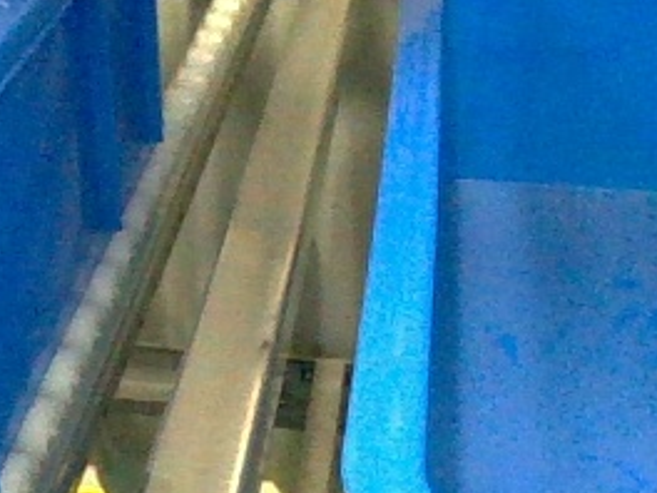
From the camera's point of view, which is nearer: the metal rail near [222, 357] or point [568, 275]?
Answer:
metal rail near [222, 357]
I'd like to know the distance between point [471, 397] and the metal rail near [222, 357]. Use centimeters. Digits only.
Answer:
12
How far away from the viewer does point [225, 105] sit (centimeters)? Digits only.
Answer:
73
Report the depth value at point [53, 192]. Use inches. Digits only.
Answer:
18
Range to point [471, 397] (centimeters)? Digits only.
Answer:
46
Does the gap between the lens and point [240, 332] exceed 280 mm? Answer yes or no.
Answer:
Yes.
